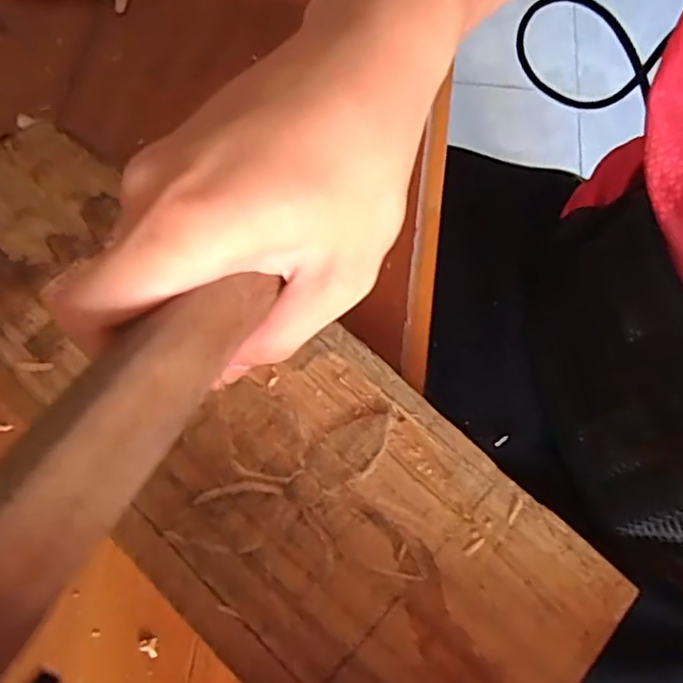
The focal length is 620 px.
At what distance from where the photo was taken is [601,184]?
1.352 feet

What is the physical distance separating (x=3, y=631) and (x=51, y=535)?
0.02 meters

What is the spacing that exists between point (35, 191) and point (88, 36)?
0.14 metres

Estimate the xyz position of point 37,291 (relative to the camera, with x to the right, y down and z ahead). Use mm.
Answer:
(-125, -21, 250)

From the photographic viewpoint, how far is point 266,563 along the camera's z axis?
8.45 inches

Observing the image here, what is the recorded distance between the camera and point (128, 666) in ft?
0.79

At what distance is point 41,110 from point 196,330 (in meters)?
0.23

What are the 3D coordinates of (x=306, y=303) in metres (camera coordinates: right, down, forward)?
(-0.012, -0.013, 0.201)

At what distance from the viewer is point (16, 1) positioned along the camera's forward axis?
35.6cm

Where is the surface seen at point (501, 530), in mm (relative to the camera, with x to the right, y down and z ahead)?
(56, 66, 220)

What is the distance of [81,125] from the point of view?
326mm

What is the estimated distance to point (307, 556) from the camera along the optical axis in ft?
0.71

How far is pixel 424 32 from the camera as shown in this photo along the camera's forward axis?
19.4 centimetres

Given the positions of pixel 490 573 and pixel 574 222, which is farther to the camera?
pixel 574 222

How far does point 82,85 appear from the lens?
338mm

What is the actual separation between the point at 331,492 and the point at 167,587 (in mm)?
64

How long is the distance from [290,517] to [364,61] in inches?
6.05

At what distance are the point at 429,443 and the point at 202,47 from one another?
26.0 cm

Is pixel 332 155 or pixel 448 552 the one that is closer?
pixel 332 155

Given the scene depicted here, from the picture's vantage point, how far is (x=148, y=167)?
0.18 m

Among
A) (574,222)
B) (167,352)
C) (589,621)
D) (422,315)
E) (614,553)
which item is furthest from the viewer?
(574,222)

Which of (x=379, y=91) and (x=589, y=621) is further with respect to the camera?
(x=589, y=621)

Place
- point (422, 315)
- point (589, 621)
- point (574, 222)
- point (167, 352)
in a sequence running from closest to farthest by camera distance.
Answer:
point (167, 352)
point (589, 621)
point (422, 315)
point (574, 222)
